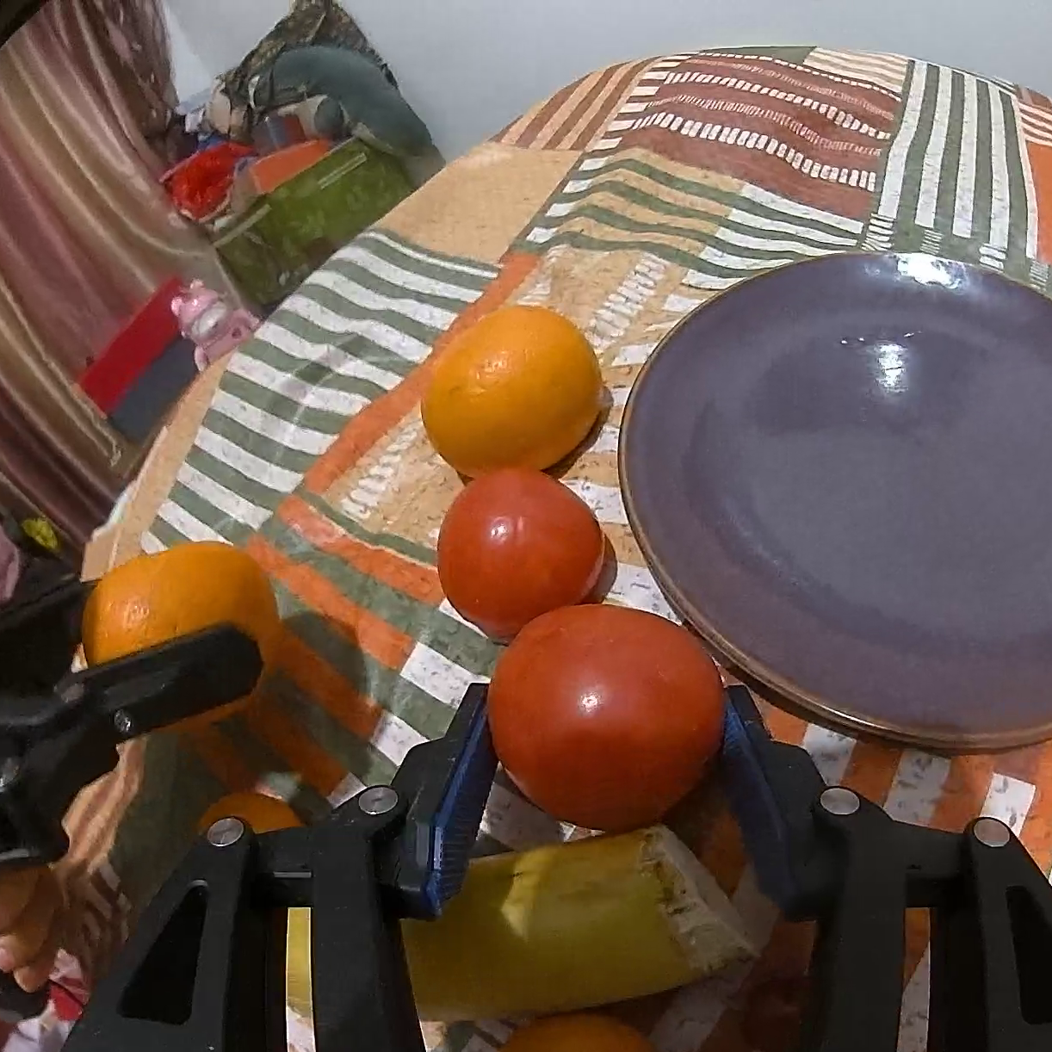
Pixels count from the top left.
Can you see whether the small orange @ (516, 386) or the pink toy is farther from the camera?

the pink toy

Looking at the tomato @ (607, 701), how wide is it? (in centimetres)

around 5 cm

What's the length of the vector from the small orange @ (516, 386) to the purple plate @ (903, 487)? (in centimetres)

around 12 cm

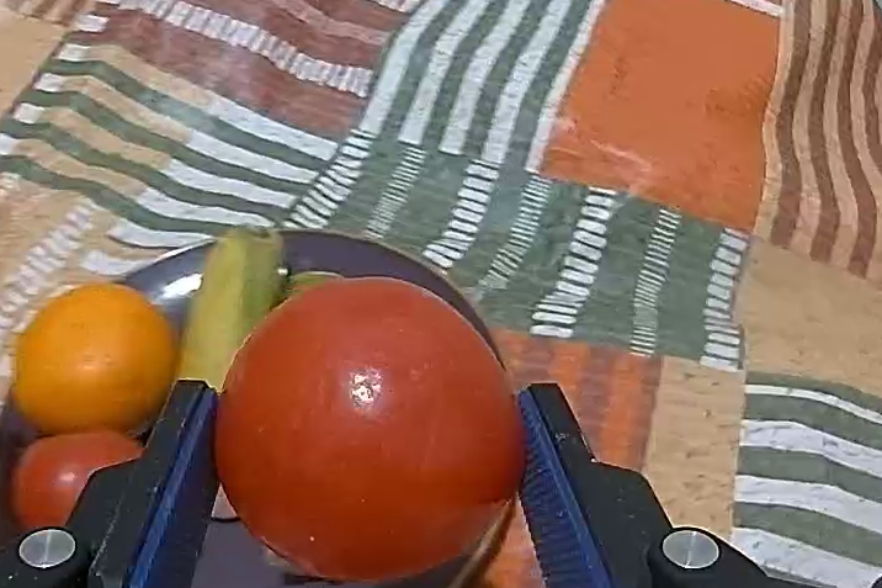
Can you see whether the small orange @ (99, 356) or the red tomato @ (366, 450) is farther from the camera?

the small orange

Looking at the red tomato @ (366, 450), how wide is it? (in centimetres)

around 5 cm

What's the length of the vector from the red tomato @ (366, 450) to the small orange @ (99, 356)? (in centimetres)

around 17 cm

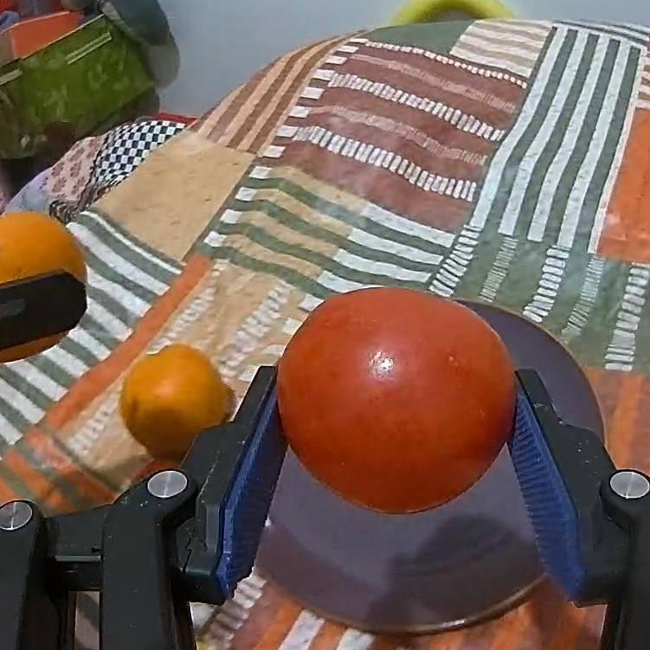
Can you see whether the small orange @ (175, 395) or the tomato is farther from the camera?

the small orange

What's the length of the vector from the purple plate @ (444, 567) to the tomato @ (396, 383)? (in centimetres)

around 17 cm

